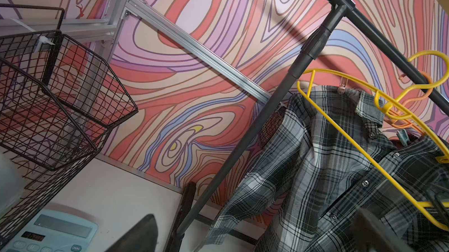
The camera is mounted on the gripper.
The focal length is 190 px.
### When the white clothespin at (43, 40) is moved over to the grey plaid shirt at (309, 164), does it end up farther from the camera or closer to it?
farther

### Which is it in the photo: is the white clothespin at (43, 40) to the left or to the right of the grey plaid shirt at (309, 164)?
left

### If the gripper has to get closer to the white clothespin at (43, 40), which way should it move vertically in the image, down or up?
up

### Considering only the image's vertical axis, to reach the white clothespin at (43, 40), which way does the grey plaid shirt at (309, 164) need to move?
up

